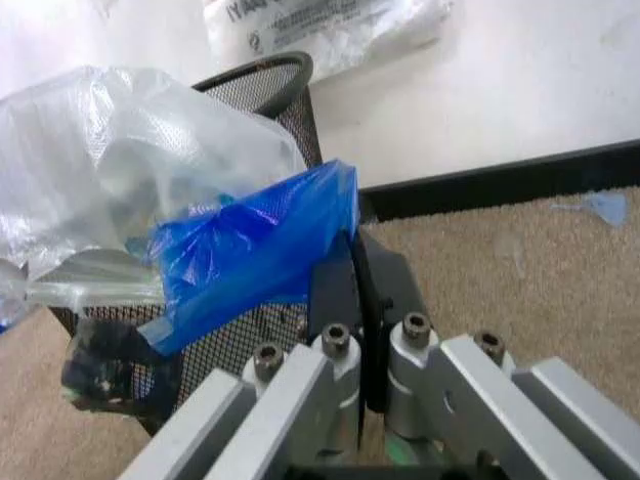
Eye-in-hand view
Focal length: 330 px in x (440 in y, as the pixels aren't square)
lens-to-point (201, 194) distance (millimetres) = 126
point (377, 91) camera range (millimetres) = 472
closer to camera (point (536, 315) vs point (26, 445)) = point (536, 315)
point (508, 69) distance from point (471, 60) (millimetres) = 45
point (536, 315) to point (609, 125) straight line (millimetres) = 222
